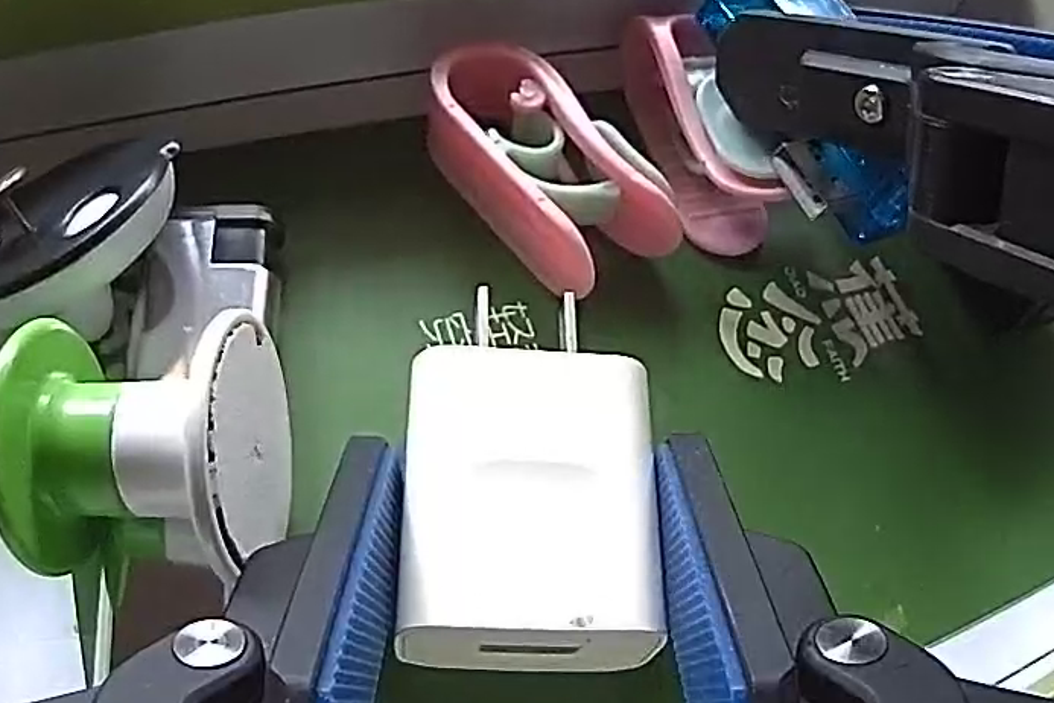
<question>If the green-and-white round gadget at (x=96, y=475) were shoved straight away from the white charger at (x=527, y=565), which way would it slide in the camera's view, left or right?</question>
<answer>left</answer>
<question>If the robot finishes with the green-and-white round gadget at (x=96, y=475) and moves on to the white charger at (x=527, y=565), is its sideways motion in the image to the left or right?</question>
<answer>right</answer>
